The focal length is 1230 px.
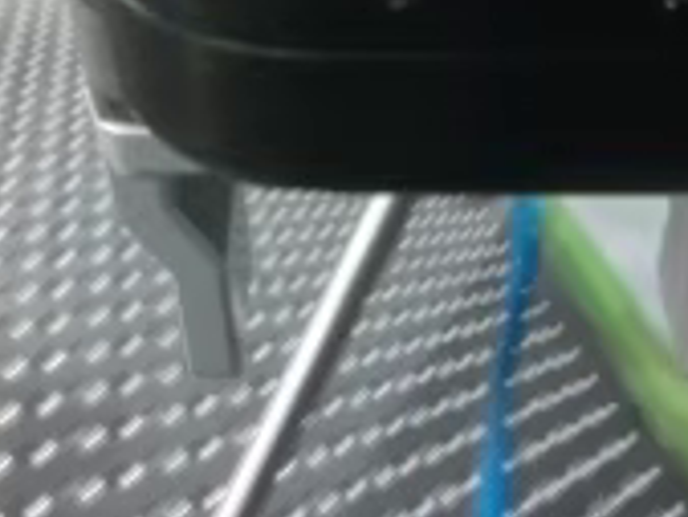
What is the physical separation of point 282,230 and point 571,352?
123 mm

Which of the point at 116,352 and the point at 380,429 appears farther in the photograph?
the point at 380,429

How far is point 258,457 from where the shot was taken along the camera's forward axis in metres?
0.22

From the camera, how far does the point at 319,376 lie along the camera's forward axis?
8.40 inches

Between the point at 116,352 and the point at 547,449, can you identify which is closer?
the point at 116,352

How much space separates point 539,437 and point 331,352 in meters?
0.20

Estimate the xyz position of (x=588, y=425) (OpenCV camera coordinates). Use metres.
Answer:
(0.083, 0.057, 0.418)

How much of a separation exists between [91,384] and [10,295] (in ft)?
0.13

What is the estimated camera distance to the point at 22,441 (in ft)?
0.89

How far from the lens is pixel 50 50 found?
54.0 centimetres

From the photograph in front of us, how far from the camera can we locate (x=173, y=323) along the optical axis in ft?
1.16

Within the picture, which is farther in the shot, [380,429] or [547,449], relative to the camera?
[547,449]

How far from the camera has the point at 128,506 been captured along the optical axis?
10.47 inches

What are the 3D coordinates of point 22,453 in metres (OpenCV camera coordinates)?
(-0.070, 0.042, 0.270)

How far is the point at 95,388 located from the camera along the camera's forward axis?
30.5cm

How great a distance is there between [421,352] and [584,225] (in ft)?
0.92

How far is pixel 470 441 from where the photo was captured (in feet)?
1.21

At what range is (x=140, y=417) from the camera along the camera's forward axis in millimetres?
301

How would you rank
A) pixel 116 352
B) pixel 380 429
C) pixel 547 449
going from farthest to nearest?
pixel 547 449, pixel 380 429, pixel 116 352

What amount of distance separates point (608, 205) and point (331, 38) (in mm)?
693

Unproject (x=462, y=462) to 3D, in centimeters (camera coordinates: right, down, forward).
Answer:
(3.4, 5.9, 35.4)

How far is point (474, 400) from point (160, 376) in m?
0.12

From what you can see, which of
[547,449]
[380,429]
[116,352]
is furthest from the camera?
[547,449]
